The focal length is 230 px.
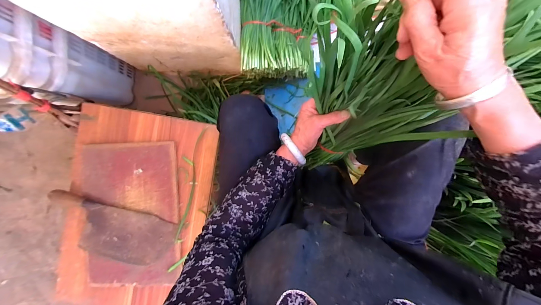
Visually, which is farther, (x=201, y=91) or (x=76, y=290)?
(x=201, y=91)

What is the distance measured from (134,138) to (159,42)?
0.909 ft

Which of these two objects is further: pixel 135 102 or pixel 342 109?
pixel 135 102

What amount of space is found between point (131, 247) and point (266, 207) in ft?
1.446

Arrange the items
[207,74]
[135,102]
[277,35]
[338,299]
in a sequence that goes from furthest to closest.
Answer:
[135,102] > [207,74] > [277,35] > [338,299]

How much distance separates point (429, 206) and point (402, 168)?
8.4cm

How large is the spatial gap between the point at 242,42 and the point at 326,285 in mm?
668

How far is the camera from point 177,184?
61.1cm

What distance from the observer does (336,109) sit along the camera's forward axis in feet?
1.296

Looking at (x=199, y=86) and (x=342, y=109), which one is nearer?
(x=342, y=109)

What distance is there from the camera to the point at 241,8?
0.697 meters

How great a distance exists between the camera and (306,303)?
9.08 inches

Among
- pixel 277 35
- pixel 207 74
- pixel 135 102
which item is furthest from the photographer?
pixel 135 102

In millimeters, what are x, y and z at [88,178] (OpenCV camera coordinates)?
(-516, 73, 645)

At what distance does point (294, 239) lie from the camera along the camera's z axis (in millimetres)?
311

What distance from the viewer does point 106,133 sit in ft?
2.148

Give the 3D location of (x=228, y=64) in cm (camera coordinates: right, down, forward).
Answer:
(-14.5, -30.3, 78.2)

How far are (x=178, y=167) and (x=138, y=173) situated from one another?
0.110 meters

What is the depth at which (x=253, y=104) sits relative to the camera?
43.8 centimetres

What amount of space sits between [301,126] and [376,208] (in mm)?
230

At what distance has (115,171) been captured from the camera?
61.9cm

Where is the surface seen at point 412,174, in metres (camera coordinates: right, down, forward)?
(0.262, 0.040, 0.418)

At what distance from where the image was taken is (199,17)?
497 millimetres
